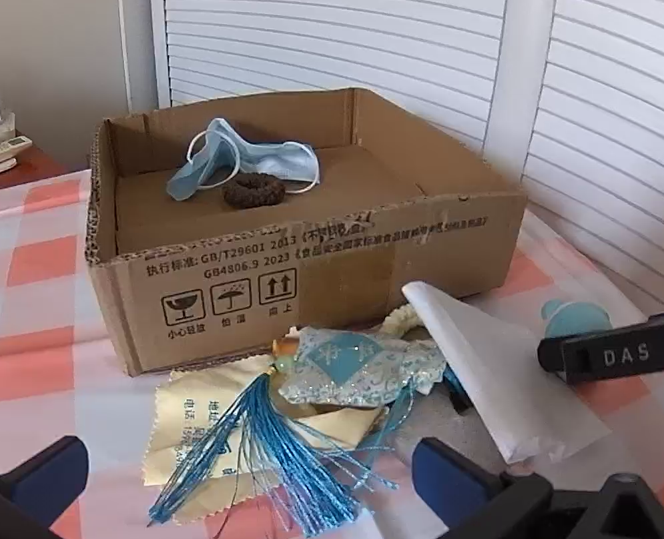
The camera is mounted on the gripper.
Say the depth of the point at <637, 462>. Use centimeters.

22.4 cm

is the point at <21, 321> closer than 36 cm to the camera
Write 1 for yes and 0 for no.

1

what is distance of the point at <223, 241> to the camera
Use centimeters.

22.2 cm

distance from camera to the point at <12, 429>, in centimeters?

20.9 cm

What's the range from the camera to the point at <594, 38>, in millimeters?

382 mm

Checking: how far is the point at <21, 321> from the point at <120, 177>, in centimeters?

18.6 cm

